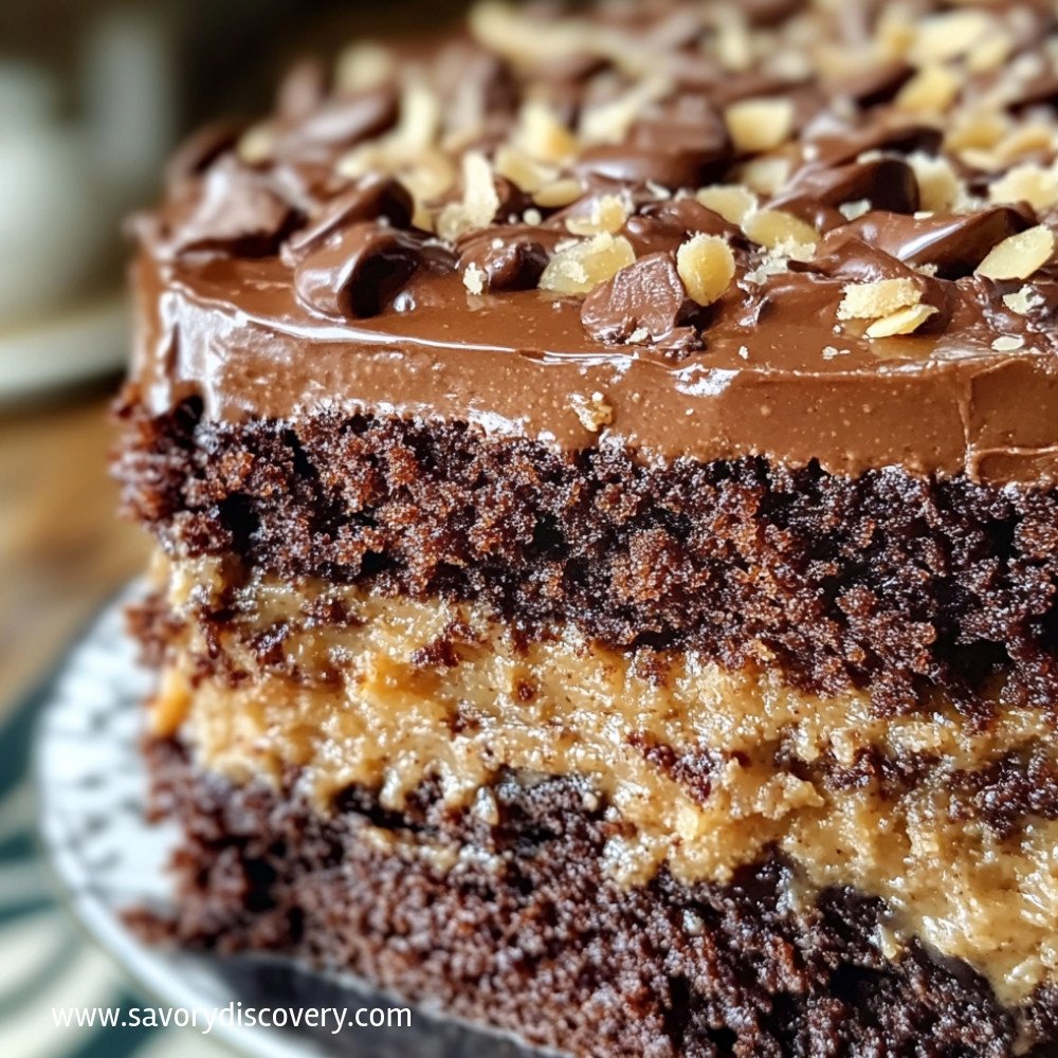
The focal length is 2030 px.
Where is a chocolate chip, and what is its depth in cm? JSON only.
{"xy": [941, 237], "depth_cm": 18.0}
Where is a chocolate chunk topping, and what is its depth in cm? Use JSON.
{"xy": [359, 270], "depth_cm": 18.8}
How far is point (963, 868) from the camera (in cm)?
18.6
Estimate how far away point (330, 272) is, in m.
0.188
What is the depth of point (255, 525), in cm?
20.2
